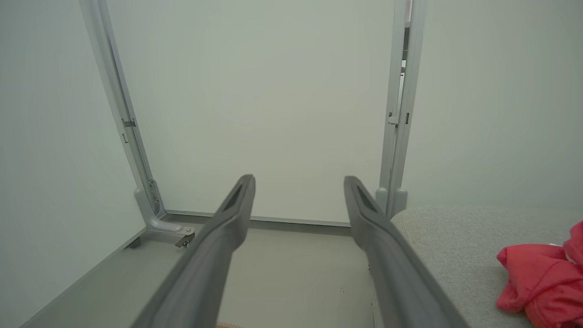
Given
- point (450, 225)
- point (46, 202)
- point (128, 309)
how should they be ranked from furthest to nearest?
point (128, 309), point (46, 202), point (450, 225)

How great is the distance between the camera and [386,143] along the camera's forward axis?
731 millimetres

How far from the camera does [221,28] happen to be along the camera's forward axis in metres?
0.70

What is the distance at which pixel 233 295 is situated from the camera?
0.68 m

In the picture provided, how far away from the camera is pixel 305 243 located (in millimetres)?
870

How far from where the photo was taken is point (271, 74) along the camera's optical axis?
0.72 m

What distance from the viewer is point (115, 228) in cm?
76.6

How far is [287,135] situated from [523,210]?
625 millimetres

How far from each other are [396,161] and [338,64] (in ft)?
1.21

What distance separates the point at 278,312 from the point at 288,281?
105 mm

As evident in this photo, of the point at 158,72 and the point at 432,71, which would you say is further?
the point at 158,72

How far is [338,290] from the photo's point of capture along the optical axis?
669 mm

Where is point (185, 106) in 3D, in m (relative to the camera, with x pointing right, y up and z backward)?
(-0.390, 0.210, -0.821)

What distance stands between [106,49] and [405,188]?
1.12m

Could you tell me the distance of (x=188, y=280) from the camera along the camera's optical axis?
0.199 feet

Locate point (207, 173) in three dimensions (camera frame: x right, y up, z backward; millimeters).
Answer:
(-337, -40, -906)

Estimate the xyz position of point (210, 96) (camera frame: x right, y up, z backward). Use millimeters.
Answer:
(-284, 239, -788)

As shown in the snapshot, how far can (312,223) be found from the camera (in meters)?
0.89

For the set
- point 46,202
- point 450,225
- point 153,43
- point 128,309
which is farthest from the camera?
point 153,43

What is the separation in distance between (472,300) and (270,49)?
2.431 feet

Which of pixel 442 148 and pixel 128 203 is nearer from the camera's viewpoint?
pixel 442 148

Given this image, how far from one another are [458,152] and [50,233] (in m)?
1.21
